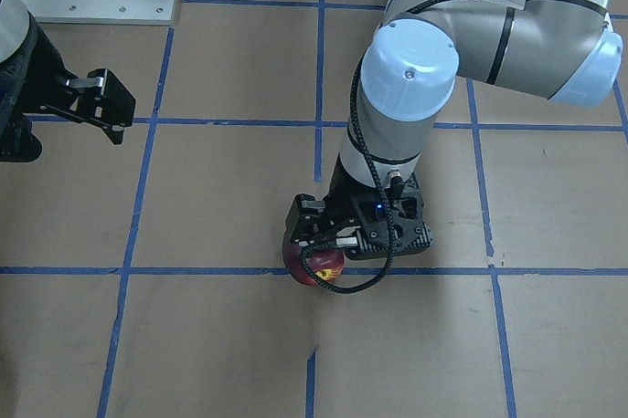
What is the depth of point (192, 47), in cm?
103.3
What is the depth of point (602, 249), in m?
0.893
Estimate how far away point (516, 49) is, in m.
0.579
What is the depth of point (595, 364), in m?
0.807
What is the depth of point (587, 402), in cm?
78.3
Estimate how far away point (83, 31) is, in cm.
104.1
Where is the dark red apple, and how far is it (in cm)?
(324, 265), 79.5 cm
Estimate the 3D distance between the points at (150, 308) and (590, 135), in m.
0.686
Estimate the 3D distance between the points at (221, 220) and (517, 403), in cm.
45.6
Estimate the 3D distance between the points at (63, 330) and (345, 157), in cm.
45.9
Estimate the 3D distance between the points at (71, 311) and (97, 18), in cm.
49.7
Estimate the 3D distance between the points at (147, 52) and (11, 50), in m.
0.586
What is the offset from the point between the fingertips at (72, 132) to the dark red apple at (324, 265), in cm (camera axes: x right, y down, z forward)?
24.0, 15.4, 16.1
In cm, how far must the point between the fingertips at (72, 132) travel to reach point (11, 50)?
18.3
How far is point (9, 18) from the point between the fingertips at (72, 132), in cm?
20.3
